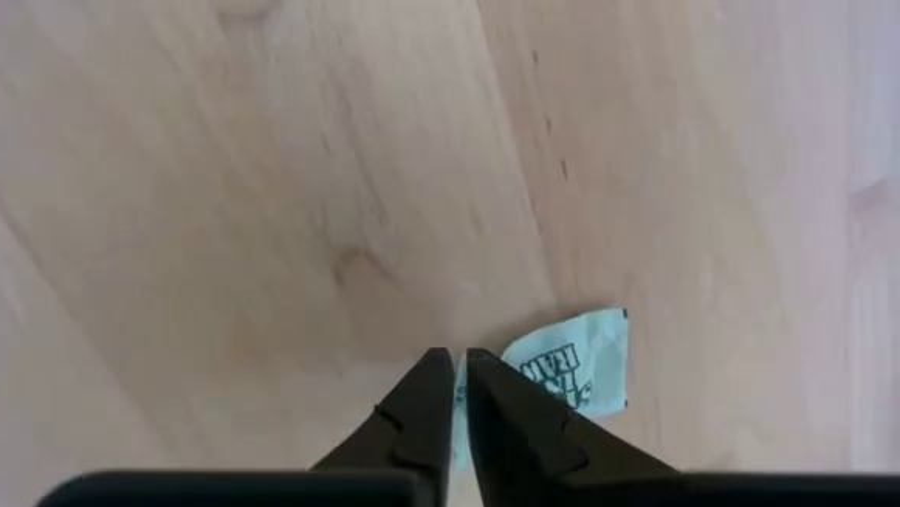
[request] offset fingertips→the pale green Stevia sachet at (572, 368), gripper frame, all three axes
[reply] The pale green Stevia sachet at (572, 368) is 1.1 inches to the right, 0.2 inches down and 0.4 inches forward.
